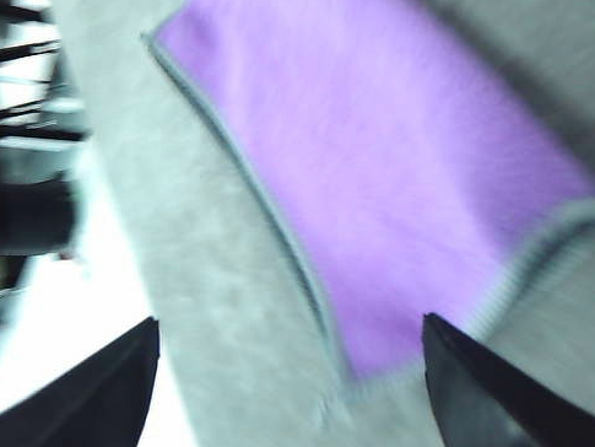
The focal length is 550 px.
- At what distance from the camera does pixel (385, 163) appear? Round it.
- About 20 cm.
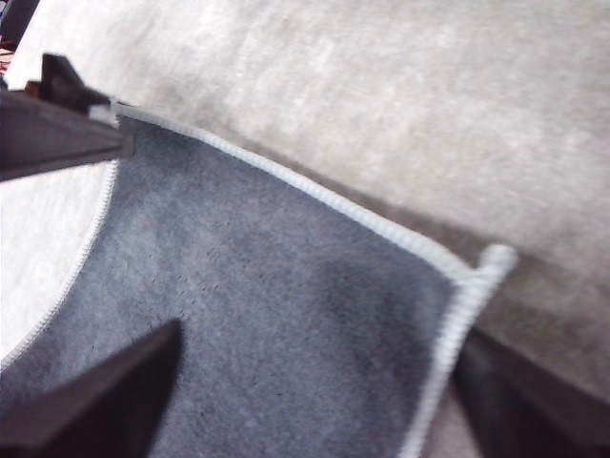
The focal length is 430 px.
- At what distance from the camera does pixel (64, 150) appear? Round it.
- About 18 cm.
